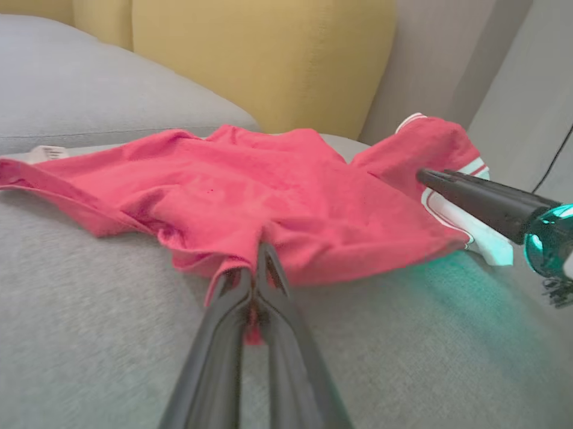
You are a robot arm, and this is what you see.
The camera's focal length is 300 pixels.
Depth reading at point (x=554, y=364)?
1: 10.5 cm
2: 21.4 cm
2

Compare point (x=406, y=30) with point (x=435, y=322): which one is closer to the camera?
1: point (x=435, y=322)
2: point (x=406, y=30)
1

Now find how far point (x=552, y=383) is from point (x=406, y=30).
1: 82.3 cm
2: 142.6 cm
1

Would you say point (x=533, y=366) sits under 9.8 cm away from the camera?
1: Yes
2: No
2

